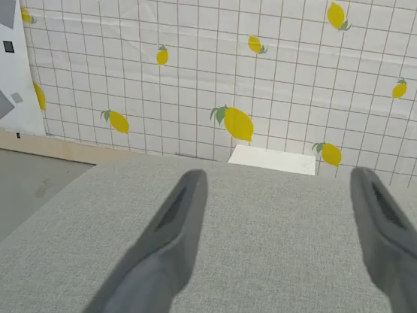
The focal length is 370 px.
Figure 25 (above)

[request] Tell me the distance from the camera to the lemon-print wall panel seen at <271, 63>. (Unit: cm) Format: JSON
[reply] {"result_cm": 88.3}
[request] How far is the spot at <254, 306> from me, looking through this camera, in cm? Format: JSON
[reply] {"result_cm": 27.6}
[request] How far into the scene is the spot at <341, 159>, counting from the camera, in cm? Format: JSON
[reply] {"result_cm": 94.4}
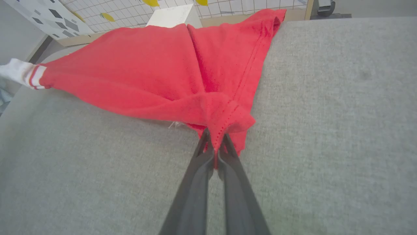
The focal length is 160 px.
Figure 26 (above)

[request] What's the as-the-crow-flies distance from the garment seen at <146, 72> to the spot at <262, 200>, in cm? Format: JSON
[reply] {"result_cm": 17.5}
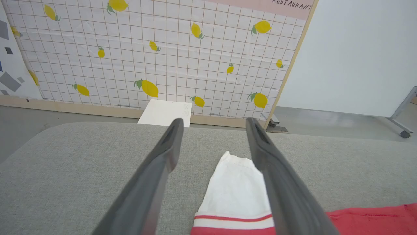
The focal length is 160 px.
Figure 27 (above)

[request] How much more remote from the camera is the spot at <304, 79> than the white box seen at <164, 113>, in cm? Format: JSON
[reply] {"result_cm": 24.7}
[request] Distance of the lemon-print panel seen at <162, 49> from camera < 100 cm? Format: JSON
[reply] {"result": true}
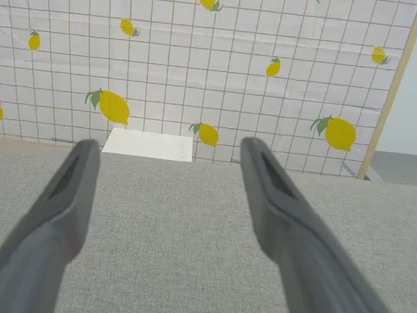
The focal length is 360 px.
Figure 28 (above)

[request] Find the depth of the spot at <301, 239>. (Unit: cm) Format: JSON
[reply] {"result_cm": 8.0}
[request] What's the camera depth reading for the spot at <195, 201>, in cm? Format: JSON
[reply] {"result_cm": 38.2}
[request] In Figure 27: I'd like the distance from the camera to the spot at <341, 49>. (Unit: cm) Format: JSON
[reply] {"result_cm": 92.1}
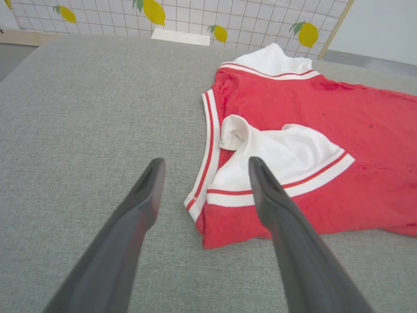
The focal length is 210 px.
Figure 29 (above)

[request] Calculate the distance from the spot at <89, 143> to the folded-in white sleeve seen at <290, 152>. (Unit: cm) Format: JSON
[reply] {"result_cm": 21.2}
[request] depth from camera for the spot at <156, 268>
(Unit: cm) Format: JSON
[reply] {"result_cm": 16.8}
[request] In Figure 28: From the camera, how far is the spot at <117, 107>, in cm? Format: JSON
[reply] {"result_cm": 92.5}
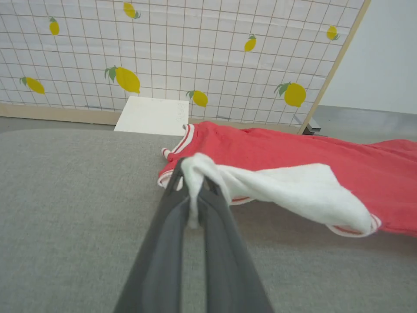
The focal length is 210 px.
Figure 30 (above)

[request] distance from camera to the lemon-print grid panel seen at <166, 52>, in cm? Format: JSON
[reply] {"result_cm": 64.2}
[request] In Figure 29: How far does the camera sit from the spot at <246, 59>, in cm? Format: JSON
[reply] {"result_cm": 32.5}
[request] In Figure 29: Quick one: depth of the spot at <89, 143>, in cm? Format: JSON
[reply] {"result_cm": 22.3}
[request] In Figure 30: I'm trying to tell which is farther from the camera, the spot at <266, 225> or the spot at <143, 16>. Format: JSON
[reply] {"result": "spot at <143, 16>"}
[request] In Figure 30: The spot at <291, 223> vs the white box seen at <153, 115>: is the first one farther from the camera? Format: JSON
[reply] {"result": false}
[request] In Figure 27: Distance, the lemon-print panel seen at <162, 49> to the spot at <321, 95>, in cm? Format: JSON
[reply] {"result_cm": 107.4}
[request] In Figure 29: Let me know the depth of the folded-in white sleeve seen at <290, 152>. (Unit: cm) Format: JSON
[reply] {"result_cm": 21.6}
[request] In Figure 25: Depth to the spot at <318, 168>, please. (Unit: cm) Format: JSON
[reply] {"result_cm": 97.4}
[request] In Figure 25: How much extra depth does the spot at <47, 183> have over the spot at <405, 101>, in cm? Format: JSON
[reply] {"result_cm": 27.1}
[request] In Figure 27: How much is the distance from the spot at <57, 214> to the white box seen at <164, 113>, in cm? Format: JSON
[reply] {"result_cm": 59.4}
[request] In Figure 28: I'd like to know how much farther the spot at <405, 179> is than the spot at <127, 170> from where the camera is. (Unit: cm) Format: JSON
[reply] {"result_cm": 73.9}
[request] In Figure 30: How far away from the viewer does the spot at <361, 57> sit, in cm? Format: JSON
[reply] {"result_cm": 89.1}
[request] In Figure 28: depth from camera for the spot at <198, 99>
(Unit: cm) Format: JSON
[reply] {"result_cm": 92.4}
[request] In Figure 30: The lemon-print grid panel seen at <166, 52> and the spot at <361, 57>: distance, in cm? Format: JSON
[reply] {"result_cm": 78.9}
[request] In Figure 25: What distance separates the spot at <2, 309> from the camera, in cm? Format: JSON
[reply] {"result_cm": 29.2}
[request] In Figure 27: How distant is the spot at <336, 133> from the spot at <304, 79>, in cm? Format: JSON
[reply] {"result_cm": 42.7}
